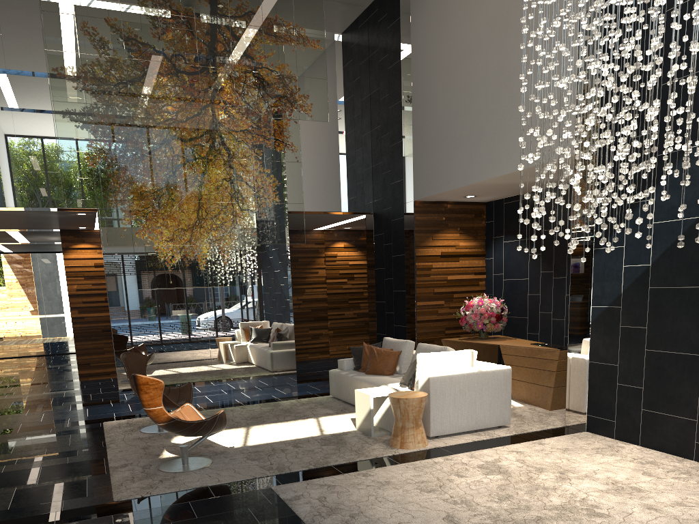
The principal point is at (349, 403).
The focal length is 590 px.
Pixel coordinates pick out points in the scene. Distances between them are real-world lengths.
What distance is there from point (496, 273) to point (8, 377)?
32.6 ft

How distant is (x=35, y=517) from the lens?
4380mm

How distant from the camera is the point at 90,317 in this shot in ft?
36.6

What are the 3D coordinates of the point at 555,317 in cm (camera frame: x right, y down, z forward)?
(286, -119, 817)

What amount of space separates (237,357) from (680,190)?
21.4 ft

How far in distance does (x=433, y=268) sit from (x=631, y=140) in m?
4.01

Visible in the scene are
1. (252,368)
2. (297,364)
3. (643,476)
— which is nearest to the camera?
(643,476)

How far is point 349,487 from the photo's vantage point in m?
4.74

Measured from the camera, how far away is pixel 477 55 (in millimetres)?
7067

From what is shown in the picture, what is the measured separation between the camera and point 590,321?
5.94 meters

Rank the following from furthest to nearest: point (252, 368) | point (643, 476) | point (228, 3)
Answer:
1. point (252, 368)
2. point (228, 3)
3. point (643, 476)

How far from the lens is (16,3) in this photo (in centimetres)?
755

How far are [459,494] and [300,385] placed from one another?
5668 mm

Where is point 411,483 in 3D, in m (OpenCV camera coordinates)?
(0.51, 0.65, 4.78)

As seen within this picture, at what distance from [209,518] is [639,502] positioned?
3.08m

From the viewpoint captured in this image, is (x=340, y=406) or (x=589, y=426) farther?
(x=340, y=406)

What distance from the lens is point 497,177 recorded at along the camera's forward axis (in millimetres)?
7060

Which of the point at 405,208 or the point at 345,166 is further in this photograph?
the point at 345,166

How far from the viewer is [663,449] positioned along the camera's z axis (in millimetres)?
5337

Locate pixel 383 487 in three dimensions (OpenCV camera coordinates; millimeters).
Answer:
(276, 673, 4706)

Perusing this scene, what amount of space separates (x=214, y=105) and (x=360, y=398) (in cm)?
460

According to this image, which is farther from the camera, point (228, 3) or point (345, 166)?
point (345, 166)

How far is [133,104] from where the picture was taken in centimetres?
746
